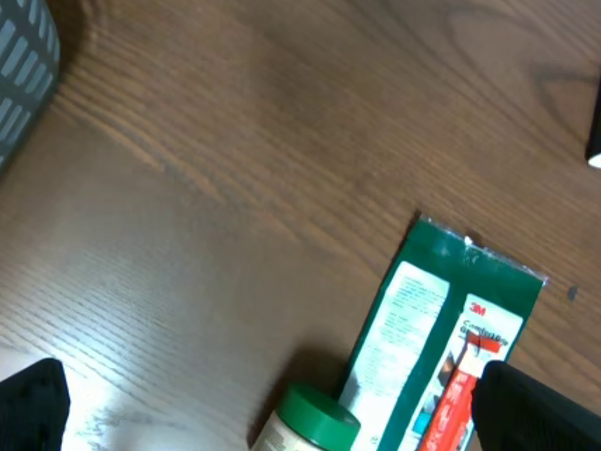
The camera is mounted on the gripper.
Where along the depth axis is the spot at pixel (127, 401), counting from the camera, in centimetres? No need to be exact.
Approx. 37 cm.

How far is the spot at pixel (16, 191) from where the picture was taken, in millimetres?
Approx. 348 mm.

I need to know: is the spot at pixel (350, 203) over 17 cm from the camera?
Yes.

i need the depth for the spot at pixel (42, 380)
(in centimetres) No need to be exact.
Approx. 8 cm.

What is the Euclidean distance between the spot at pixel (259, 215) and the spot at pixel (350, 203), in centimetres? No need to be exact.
Approx. 8 cm.

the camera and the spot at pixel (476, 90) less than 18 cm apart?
No.

